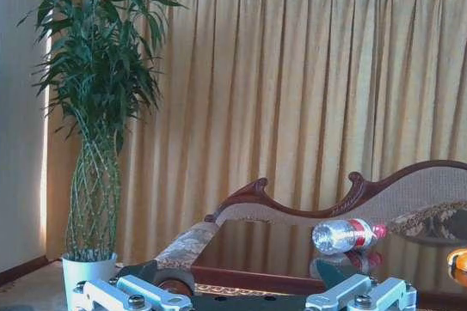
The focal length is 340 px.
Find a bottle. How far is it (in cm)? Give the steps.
Pixel: (336, 235)
Edges: (347, 220), (351, 249)
Span in the image = √((351 − 347)² + (249 − 220)²) = 29 px
Actual span ≈ 5.7 cm
Distance from the camera = focal length × actual span / span in the image = 340 × 5.7 / 29 = 66.8 cm
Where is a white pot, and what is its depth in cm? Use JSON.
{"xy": [90, 269], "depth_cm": 197.2}
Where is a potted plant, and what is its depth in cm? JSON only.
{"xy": [97, 71], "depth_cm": 187.3}
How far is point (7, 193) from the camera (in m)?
2.399
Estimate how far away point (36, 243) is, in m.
2.743
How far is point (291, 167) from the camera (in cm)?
255.9
